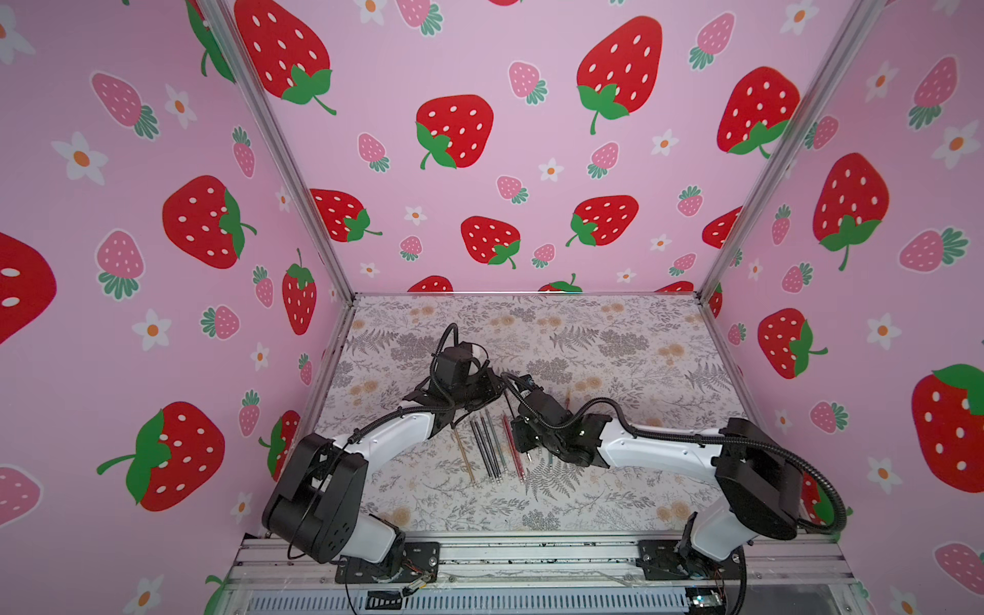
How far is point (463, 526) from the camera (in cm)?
80.3
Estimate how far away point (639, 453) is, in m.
0.54
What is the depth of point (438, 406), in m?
0.65
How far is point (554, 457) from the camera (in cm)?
89.3
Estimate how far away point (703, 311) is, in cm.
124.1
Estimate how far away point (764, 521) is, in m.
0.45
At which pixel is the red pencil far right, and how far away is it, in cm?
(509, 434), 92.9 cm
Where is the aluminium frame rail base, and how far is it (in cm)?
(776, 576), 73.9 cm
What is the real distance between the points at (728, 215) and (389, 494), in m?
1.14
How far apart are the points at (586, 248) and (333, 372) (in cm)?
82.7
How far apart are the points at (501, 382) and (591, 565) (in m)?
0.42
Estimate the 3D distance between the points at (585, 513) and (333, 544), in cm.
55.1
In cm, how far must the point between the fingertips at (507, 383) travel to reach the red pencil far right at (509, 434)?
14.1
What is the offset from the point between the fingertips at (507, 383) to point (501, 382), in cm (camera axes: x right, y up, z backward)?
-1.2, 0.3, 0.5
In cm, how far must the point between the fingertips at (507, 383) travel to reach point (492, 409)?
13.3
